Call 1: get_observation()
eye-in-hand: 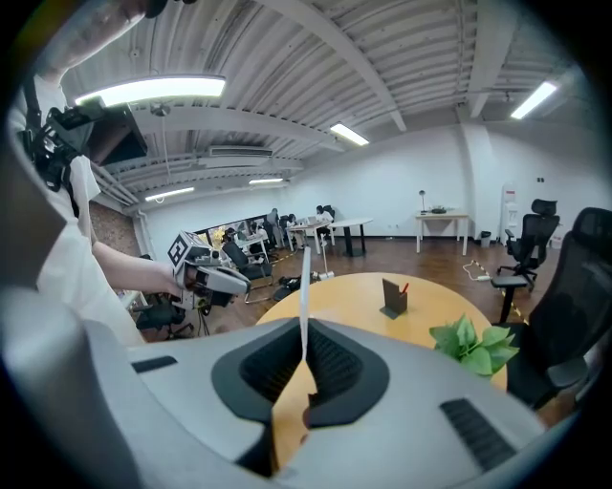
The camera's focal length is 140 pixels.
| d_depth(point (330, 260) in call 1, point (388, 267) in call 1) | 3.1ft |
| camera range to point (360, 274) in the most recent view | 3.0ft |
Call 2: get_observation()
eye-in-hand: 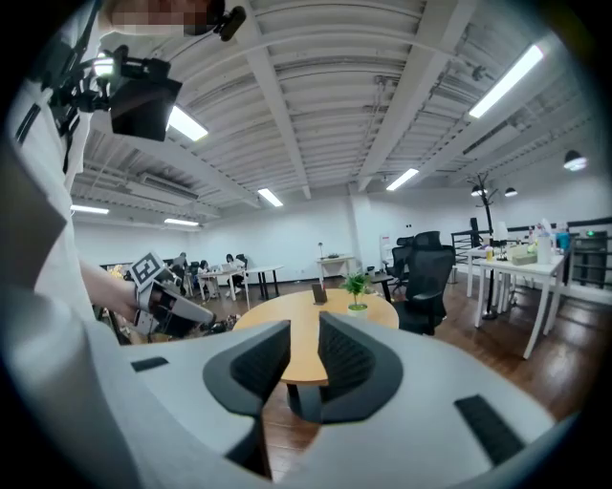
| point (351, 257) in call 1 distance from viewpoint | 10.4ft |
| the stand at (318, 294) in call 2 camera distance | 3.4ft |
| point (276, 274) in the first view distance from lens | 10.2ft |
